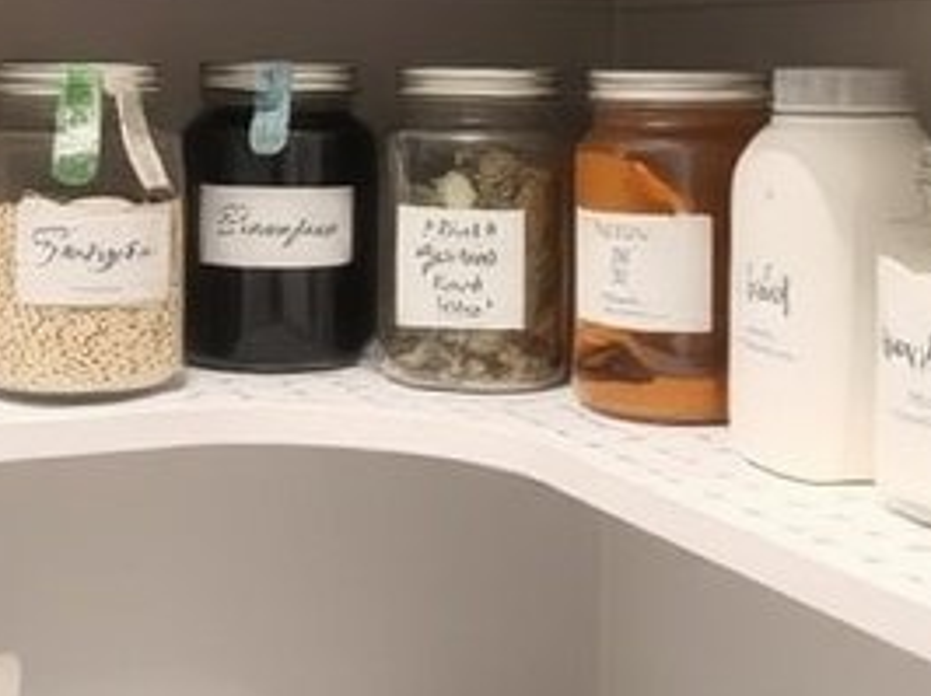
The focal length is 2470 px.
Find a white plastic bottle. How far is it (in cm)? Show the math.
Position in the image: (817, 267)
Opposite edges: (796, 477), (841, 68)
Span in pixels = sqrt((841 - 796)^2 + (477 - 68)^2) = 411 px
Real span ≈ 13.4 cm
Depth = focal length * real span / span in pixels = 2470 * 13.4 / 411 = 80.5 cm
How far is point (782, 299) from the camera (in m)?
0.811
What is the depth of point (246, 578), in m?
1.088
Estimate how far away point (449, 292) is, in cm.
94.0
